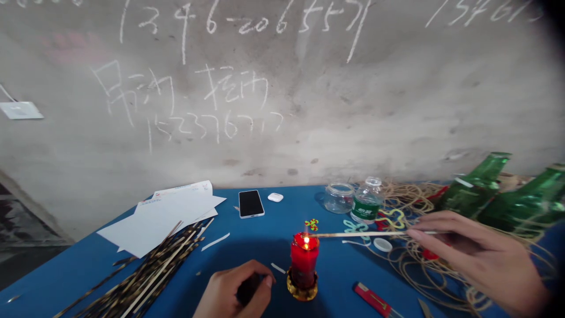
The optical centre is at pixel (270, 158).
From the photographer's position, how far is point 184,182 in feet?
2.151

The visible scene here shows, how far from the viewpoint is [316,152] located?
596 millimetres

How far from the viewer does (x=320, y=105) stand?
1.655 ft

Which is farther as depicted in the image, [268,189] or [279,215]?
[268,189]

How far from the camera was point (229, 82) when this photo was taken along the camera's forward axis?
0.464 meters

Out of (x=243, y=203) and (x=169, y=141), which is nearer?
(x=243, y=203)

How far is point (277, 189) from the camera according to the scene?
606 mm

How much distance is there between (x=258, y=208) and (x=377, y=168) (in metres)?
0.579

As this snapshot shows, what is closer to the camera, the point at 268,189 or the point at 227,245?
the point at 227,245

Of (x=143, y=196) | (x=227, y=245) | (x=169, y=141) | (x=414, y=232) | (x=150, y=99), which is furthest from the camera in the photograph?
(x=143, y=196)

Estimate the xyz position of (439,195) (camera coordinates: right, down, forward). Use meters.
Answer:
(0.502, 0.145, 0.410)

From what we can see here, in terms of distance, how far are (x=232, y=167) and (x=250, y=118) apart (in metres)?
0.293

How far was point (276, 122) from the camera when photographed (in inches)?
20.85

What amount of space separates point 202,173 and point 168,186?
20.2cm

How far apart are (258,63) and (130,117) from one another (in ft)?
1.724

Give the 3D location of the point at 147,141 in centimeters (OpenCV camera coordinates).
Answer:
(-50.3, -9.6, 56.3)

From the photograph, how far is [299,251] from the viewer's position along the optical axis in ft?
0.639

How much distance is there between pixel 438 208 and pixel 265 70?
0.766m

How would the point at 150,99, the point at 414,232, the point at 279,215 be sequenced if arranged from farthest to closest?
the point at 150,99
the point at 279,215
the point at 414,232

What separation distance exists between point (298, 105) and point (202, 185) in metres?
0.611

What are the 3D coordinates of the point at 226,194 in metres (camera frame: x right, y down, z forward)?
(-0.186, 0.198, 0.576)

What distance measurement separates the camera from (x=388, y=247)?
0.320 meters

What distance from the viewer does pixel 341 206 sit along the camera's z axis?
0.467 m
